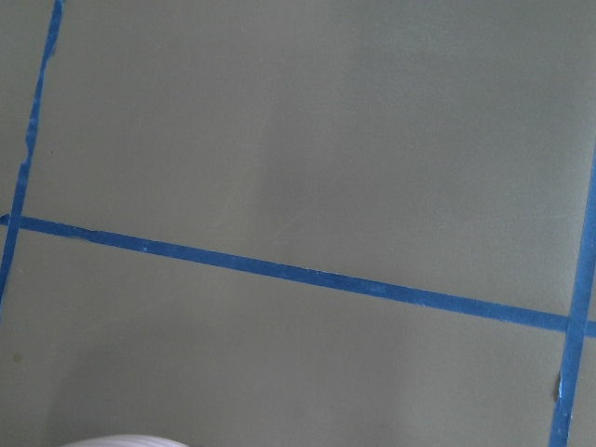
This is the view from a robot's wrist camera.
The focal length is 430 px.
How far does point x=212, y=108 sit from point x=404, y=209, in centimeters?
Approx. 15.5 cm.
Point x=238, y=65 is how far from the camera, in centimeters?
Approx. 31.3 cm.
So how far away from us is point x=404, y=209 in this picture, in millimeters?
Approx. 287 mm.
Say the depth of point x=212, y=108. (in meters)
Approx. 0.314 m.
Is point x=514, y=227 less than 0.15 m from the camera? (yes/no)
No.
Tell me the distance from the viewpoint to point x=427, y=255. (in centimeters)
Approx. 28.2 cm.
